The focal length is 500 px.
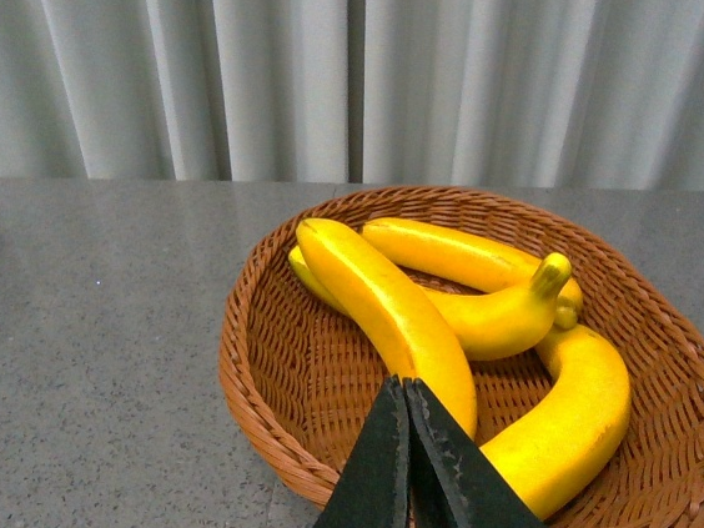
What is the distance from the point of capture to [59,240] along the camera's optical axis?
503mm

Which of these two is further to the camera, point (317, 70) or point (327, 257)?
point (317, 70)

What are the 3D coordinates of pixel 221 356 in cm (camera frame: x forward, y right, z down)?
(24.7, -6.5, 4.6)

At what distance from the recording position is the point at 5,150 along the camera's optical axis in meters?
0.664

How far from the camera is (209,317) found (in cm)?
38.6

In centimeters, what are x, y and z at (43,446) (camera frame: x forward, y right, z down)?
(27.6, -17.7, 10.4)

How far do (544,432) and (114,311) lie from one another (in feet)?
1.069

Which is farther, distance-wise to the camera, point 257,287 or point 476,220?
point 476,220

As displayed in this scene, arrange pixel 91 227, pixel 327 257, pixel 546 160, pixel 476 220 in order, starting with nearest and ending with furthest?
pixel 327 257 < pixel 476 220 < pixel 91 227 < pixel 546 160

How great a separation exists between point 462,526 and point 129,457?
26.3 cm

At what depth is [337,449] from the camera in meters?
0.264

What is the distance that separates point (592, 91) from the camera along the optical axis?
626mm

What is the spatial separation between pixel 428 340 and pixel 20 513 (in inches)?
8.89

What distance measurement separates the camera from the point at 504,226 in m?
0.423

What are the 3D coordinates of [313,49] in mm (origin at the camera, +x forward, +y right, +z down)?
(588, -45, -251)

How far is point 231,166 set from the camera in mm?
668

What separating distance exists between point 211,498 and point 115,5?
590mm

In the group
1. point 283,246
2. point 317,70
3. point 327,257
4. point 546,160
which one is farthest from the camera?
point 546,160

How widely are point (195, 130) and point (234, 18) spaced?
0.483 feet

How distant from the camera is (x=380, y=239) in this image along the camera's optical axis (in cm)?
41.1

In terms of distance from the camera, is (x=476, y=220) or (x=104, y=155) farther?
(x=104, y=155)

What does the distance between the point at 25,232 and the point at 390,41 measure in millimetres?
452

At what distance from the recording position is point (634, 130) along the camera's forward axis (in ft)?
2.123
